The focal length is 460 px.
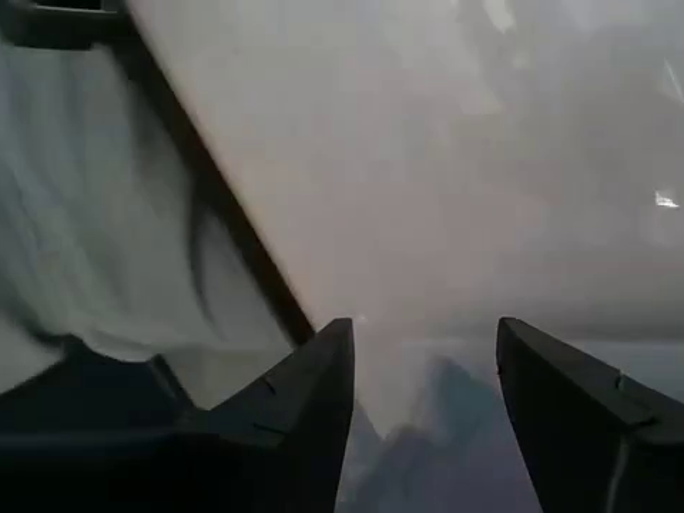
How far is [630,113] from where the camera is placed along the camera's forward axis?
14.8 centimetres

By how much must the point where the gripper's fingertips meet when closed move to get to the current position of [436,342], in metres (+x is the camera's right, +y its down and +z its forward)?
(0.025, 0.023, 0.112)

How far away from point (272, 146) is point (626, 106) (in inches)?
5.88

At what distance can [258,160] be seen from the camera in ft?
0.754

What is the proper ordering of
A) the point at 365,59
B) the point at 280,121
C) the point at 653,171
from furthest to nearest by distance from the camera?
the point at 280,121
the point at 365,59
the point at 653,171

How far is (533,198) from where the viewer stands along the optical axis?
0.174m

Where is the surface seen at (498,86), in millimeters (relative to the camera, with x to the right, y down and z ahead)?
(58, -63, 165)

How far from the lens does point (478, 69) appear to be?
167mm

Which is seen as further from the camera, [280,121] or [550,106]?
[280,121]

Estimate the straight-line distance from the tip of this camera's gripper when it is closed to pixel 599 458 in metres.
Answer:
0.050

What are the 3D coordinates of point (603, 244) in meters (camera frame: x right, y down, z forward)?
(0.100, -0.005, 0.167)

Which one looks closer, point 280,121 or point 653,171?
point 653,171

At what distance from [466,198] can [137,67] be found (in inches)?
7.01

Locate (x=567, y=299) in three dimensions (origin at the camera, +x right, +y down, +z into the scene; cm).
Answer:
(9.3, 1.8, 18.2)

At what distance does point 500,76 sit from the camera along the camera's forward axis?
0.164m

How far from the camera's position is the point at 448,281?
0.205 m

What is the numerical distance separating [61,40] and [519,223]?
0.229 m

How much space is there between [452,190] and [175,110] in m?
0.148

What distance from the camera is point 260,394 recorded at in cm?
7.1

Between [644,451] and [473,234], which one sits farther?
[473,234]

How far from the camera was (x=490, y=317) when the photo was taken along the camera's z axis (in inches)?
7.93

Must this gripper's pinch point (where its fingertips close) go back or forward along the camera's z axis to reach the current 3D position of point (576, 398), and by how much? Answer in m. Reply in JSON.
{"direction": "back", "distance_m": 0.041}

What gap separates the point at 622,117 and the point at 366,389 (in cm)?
17.9

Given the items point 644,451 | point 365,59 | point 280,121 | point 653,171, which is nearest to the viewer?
point 644,451

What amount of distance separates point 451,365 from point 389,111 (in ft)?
0.399

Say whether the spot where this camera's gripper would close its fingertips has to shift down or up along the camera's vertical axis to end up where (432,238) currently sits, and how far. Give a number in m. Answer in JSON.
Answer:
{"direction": "up", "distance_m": 0.027}

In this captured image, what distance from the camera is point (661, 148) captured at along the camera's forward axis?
14.7 centimetres
